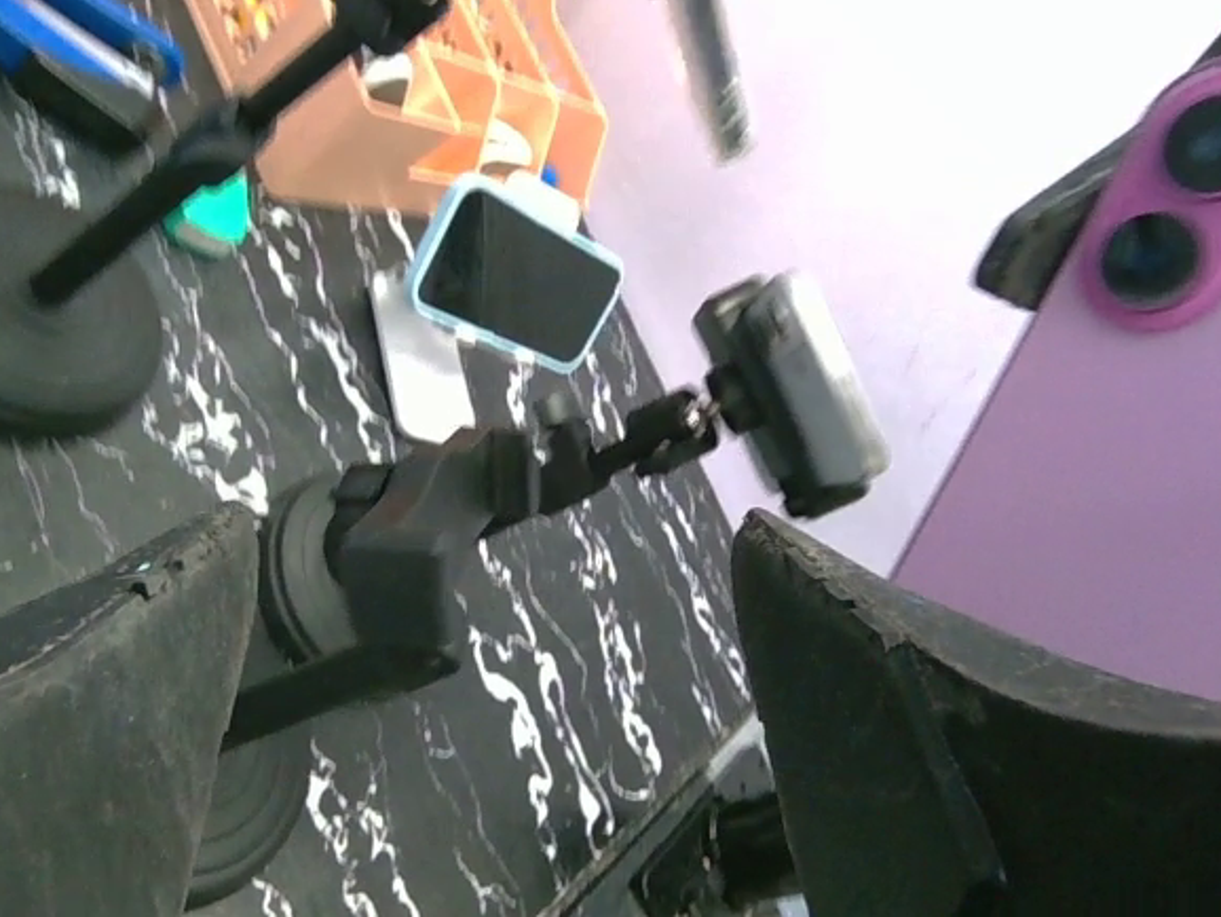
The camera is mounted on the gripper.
<question>Relative to the phone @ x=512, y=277, tell me if the blue stapler is right or left in the image.</question>
<answer>left</answer>
<question>can you tell me if the phone is down or up from the blue stapler in the picture?</question>
<answer>down</answer>
<question>Does the phone have a width above 20 cm? True or false?</question>
<answer>false</answer>
